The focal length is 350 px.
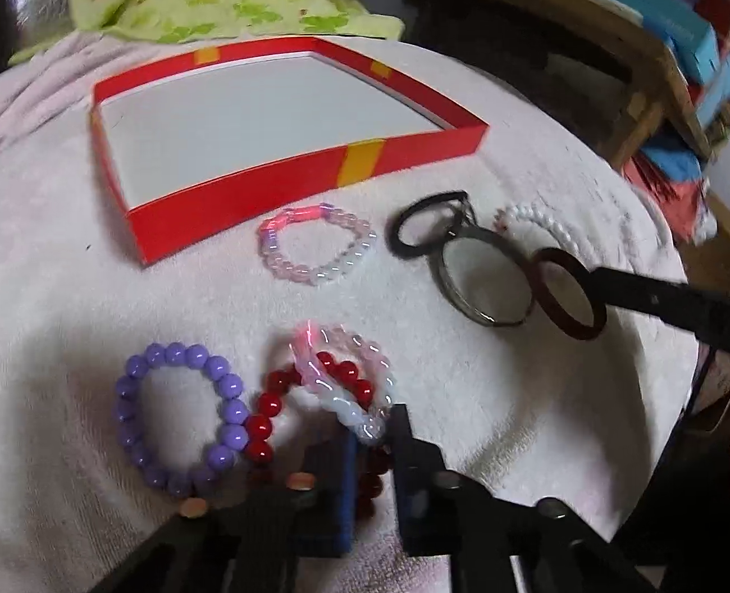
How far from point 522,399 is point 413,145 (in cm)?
16.0

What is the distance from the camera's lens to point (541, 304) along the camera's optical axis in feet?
0.446

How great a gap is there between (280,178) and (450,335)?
0.110 metres

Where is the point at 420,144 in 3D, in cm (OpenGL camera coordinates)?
(3.5, 9.8, -20.5)

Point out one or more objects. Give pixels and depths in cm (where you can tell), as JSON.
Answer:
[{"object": "metal bangle", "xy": [451, 288]}, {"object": "purple bead bracelet", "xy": [168, 354]}, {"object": "open red box", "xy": [254, 193], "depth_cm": 15.4}, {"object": "red bead bracelet", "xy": [269, 405]}, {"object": "black hair tie", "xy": [401, 221]}]

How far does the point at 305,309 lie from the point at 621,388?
0.602 ft

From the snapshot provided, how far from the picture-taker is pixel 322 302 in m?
0.147

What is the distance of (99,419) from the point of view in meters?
0.096

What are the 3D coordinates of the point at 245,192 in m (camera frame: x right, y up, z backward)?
(-0.055, 0.049, -0.150)

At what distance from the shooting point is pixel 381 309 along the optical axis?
151 mm

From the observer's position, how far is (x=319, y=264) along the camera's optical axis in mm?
158

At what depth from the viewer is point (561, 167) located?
32.7 cm

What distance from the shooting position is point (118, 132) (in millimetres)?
195

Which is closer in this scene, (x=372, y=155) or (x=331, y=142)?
(x=372, y=155)

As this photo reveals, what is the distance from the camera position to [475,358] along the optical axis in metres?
0.146

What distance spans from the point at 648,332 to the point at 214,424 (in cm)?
28.1

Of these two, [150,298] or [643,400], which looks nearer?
[150,298]
